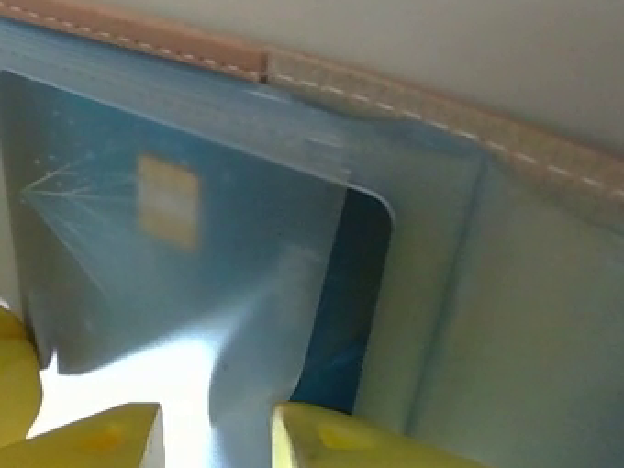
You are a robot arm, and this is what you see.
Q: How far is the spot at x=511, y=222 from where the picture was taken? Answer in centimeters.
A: 7.6 centimeters
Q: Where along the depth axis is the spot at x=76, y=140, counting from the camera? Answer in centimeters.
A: 9.1 centimeters
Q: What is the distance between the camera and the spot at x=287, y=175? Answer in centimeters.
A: 7.7 centimeters
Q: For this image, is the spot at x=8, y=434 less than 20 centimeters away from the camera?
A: Yes
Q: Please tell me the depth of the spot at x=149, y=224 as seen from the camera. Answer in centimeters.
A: 9.1 centimeters
